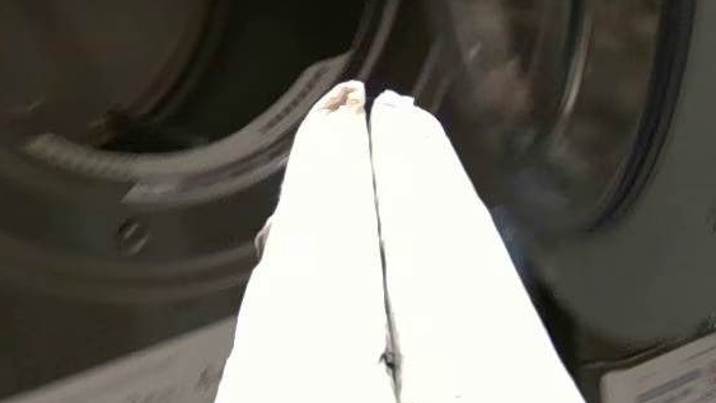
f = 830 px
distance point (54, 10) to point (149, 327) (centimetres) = 25.0
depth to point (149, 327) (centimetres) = 63.8
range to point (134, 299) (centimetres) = 63.0
